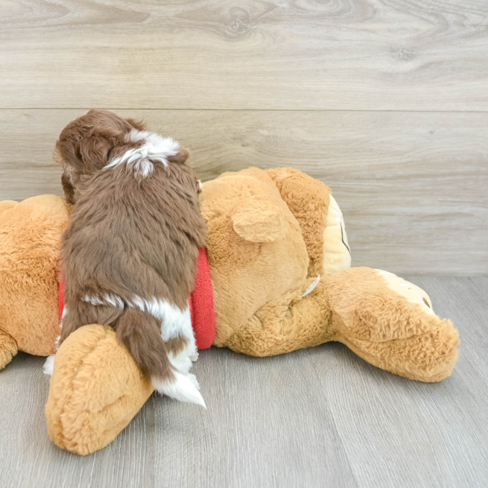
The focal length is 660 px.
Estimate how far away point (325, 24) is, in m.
0.642
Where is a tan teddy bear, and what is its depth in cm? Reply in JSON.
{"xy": [248, 294], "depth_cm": 58.6}
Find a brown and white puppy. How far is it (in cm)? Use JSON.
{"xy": [132, 244], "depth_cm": 52.7}
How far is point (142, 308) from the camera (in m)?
0.520
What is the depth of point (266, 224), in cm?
55.3
